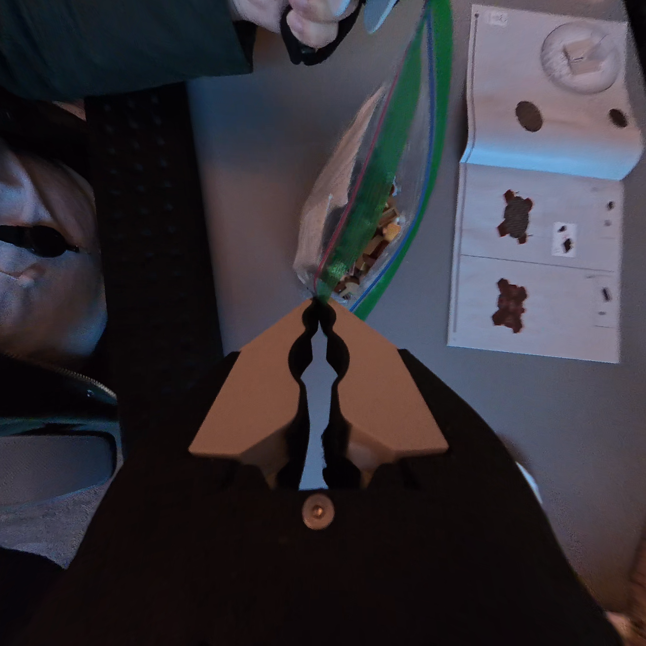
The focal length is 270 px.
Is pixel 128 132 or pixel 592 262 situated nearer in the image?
pixel 128 132

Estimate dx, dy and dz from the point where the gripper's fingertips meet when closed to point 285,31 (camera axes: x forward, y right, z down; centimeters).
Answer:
(4.5, -2.6, -20.0)

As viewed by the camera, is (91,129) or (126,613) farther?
(91,129)

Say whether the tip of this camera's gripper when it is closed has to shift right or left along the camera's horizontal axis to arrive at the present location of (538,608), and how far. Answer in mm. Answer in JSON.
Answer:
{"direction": "right", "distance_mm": 33}

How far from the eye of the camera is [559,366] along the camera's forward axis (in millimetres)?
279

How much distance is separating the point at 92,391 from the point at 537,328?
50.3 cm

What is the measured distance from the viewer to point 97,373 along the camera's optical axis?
33.9 cm

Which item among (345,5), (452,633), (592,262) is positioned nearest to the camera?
(452,633)

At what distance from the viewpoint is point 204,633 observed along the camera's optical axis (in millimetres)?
38

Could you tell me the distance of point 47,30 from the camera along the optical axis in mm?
211

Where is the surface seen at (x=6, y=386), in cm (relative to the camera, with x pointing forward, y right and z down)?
(24.8, -29.0, 5.8)

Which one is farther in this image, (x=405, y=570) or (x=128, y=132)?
(x=128, y=132)

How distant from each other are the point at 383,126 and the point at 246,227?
19.6 centimetres

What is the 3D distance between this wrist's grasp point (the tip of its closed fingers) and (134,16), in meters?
0.260

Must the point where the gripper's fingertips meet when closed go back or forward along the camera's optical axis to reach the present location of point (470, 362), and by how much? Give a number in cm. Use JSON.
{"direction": "forward", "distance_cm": 12.4}

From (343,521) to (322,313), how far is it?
8.6 centimetres

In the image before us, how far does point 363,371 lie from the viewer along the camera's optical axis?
8.7cm

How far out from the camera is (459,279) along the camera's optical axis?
0.282 m

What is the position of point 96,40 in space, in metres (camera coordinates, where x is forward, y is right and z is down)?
(0.213, -0.178, -0.222)

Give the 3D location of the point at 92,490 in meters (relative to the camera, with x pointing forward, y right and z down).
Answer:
(0.919, -0.783, 0.568)

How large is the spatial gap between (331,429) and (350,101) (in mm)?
347

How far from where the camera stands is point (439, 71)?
0.389ft

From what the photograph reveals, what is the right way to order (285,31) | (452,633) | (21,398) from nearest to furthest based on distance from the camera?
(452,633), (285,31), (21,398)

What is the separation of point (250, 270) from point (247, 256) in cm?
1.5

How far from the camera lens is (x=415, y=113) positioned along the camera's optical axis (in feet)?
0.387

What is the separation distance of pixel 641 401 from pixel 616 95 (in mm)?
332

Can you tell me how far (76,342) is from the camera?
30.9cm
